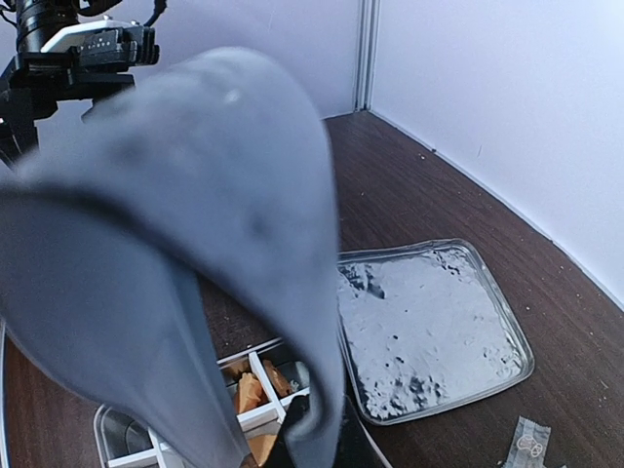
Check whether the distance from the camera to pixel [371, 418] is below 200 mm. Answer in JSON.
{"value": false}

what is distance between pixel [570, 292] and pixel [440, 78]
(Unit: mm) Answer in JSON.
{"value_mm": 401}

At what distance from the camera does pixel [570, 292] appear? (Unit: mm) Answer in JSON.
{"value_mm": 332}

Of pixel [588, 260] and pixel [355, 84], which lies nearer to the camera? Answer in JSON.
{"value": "pixel [588, 260]"}

